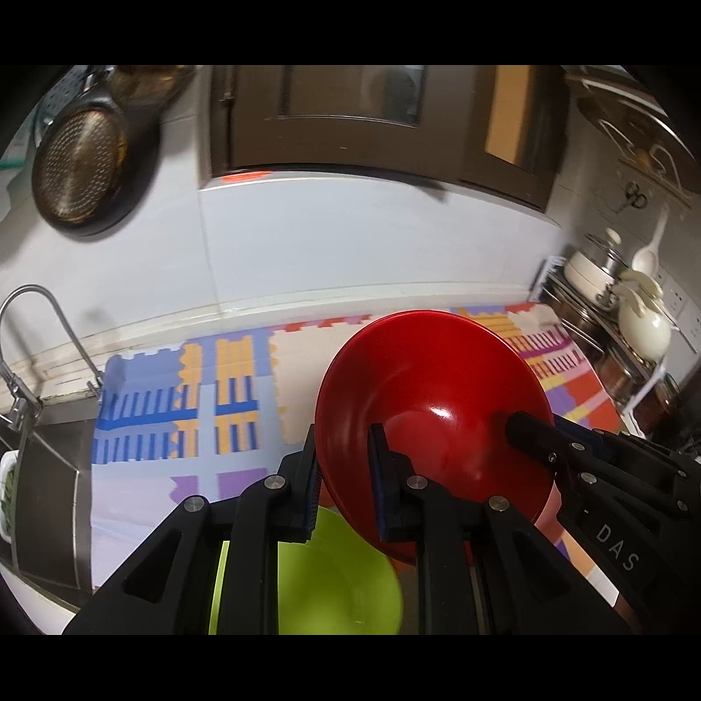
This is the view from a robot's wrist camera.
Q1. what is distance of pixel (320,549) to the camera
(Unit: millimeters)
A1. Roughly 215 millimeters

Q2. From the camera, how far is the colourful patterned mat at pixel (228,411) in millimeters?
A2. Roughly 326 millimeters

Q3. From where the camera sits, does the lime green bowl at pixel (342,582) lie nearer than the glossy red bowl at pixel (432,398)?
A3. No

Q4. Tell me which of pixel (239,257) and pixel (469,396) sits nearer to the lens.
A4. Pixel (469,396)

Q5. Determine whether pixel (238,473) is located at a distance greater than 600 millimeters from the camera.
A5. No

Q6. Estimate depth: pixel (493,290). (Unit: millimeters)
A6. Roughly 538 millimeters

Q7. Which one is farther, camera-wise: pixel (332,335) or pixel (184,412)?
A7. Pixel (332,335)

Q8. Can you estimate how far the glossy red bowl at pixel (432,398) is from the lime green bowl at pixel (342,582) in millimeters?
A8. Roughly 199 millimeters

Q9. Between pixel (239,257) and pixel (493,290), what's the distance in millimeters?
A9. Roughly 527 millimeters

